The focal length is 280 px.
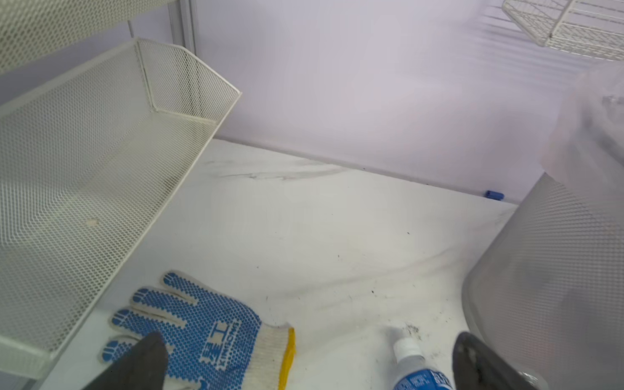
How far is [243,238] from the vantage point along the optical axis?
1.495ft

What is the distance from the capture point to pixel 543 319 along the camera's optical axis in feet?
1.022

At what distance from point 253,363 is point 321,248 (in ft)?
0.610

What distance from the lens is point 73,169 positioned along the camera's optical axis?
0.989 ft

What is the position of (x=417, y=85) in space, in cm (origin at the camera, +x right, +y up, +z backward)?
(19.5, 19.0, -52.0)

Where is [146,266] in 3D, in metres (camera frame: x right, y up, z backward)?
(-0.232, -0.093, -0.400)

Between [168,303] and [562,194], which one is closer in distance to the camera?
[562,194]

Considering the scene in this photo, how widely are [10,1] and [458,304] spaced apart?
0.521 metres

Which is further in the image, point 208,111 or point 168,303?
point 208,111

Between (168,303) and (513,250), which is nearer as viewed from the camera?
(513,250)

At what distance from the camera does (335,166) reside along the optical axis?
2.013 ft

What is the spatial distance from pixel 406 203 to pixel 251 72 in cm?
38.9

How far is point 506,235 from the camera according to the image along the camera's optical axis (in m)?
0.357

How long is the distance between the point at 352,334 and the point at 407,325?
3.19 inches

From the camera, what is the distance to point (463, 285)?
445 mm

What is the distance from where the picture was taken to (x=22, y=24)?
125 mm

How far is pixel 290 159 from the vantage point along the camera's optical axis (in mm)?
608

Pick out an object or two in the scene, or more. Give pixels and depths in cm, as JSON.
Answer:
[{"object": "blue-dotted glove", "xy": [199, 346], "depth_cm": 33.9}, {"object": "bin", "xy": [597, 288], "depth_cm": 25.9}]
